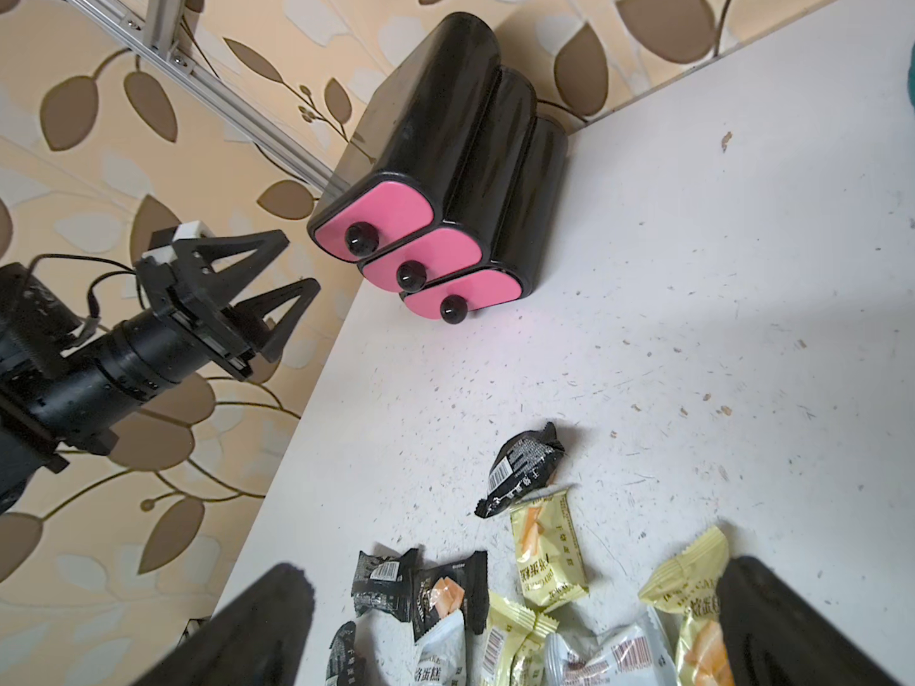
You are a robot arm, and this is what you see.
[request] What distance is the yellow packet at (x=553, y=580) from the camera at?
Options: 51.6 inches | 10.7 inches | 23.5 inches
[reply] 10.7 inches
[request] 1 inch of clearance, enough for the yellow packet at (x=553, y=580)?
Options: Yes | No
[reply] No
